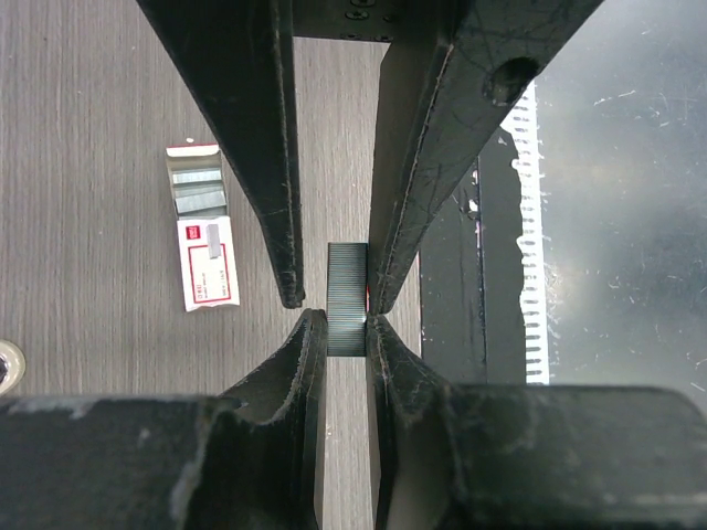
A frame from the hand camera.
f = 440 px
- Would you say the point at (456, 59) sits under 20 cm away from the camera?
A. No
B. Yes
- B
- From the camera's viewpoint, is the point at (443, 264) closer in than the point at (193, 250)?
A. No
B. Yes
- A
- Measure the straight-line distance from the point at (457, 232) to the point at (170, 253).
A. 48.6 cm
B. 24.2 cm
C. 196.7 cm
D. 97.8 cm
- B
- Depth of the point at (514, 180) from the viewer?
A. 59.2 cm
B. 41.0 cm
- B
